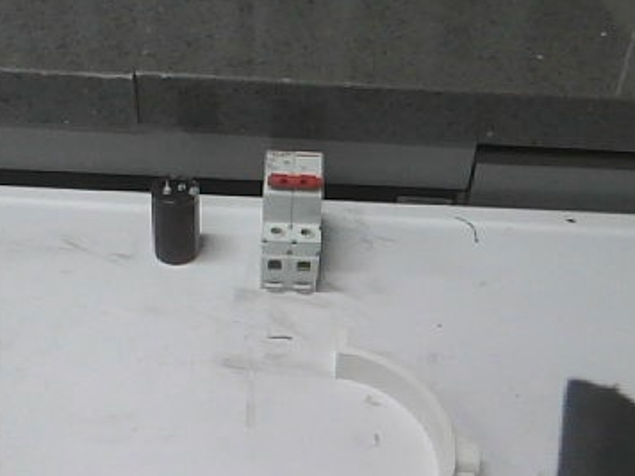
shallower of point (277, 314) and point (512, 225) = Point (277, 314).
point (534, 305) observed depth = 548 millimetres.
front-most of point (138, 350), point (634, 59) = Point (138, 350).
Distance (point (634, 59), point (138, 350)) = 371 millimetres.
